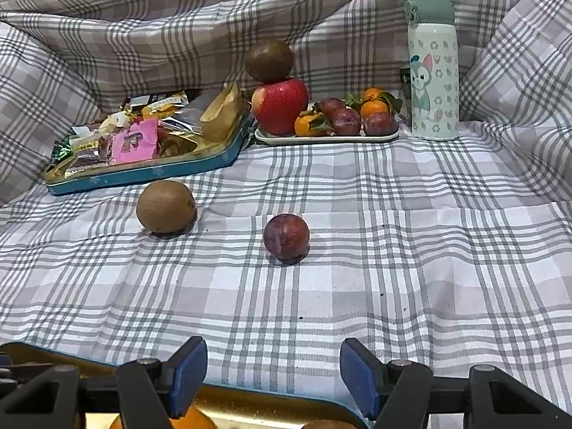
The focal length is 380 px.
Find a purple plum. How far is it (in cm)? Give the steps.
Position in the image: (287, 235)
Edges: (263, 239), (309, 239)
Span in pixels = 309 - 263 = 46 px
Actual span: about 3.8 cm
Distance from the camera = focal length * actual span / span in pixels = 380 * 3.8 / 46 = 31.4 cm
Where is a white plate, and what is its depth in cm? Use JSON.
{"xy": [327, 136], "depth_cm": 45.5}
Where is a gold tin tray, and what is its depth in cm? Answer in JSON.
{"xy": [266, 400], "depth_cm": 22.3}
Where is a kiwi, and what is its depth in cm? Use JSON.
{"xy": [167, 206], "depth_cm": 34.8}
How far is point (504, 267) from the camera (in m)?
0.270
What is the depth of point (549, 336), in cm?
21.3
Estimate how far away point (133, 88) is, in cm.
59.2
